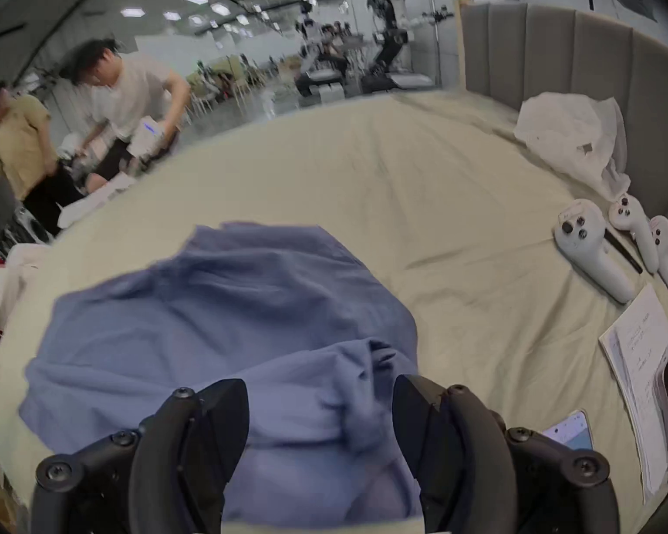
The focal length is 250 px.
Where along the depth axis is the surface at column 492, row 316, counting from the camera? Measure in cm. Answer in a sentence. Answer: The depth is 18.7 centimeters.
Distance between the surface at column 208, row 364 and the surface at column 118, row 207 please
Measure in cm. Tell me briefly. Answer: Around 70.3 centimeters.
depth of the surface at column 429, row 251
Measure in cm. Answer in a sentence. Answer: The surface at column 429, row 251 sits about 24.6 centimeters away.
